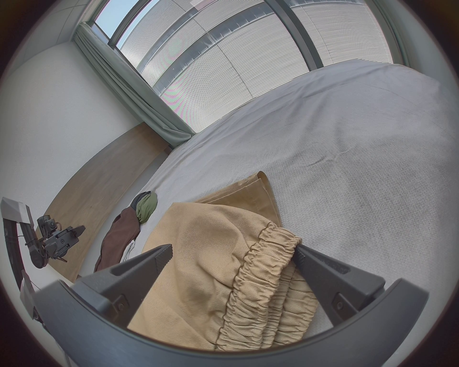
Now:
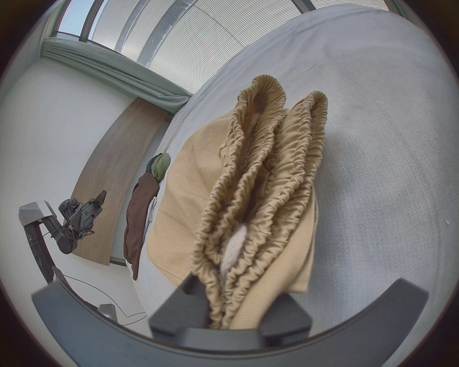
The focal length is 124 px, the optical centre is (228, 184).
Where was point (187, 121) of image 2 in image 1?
[182, 167]
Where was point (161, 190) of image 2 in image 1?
[140, 235]
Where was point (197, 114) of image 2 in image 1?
[193, 164]
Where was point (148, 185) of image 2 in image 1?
[129, 222]
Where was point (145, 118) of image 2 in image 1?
[146, 144]
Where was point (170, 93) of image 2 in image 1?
[174, 127]
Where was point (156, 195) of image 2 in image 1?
[134, 238]
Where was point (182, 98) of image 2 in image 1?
[185, 135]
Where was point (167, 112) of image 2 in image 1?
[168, 144]
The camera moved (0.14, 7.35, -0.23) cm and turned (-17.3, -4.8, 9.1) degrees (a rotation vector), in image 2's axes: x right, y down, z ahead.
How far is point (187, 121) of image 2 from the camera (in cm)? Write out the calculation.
Match in image 1: (182, 167)
Lens distortion: too large to triangulate
Estimated depth ≈ 48.7 cm
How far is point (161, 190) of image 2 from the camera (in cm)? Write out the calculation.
Match in image 1: (140, 235)
Lens distortion: too large to triangulate
Estimated depth ≈ 38.5 cm
